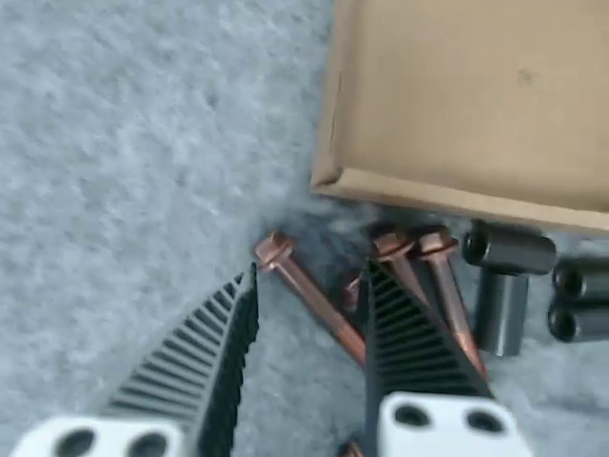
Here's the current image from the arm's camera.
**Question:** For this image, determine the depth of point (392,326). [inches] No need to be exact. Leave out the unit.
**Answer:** 4

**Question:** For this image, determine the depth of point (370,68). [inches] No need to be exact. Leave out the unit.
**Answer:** 7

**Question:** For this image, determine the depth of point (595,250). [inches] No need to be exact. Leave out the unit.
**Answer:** 8

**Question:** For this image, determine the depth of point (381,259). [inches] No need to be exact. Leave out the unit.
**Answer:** 6

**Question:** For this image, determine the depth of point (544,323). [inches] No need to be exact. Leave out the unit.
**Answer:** 7

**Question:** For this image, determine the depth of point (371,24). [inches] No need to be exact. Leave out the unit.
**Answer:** 7

